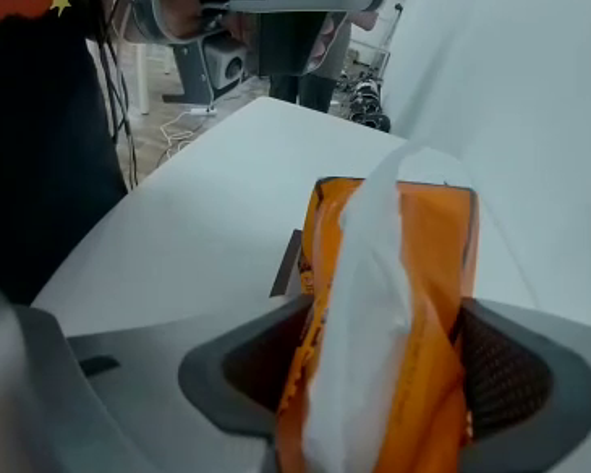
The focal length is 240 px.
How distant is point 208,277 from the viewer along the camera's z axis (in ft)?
0.908

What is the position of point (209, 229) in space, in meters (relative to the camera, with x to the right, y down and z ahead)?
(-0.106, -0.007, 0.319)

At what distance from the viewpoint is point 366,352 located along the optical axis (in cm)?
8.2

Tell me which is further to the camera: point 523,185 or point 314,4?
point 523,185

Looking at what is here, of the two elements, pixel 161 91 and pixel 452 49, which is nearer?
pixel 452 49

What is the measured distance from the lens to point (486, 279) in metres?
0.324

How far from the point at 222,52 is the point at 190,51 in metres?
0.024

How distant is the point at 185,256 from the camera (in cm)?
28.9

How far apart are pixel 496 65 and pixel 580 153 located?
0.493 meters

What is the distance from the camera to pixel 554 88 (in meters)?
0.236

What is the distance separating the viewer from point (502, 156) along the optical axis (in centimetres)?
41.4

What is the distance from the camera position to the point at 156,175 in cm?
36.3

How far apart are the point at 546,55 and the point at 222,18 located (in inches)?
25.10

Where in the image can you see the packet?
(382, 331)

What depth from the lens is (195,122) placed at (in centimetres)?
194.9

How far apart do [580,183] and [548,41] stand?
378mm

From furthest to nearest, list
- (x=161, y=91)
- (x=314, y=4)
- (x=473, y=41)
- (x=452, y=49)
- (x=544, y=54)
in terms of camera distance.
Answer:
1. (x=161, y=91)
2. (x=452, y=49)
3. (x=473, y=41)
4. (x=544, y=54)
5. (x=314, y=4)

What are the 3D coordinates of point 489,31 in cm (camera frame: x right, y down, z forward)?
(64.6, -71.7, 47.7)
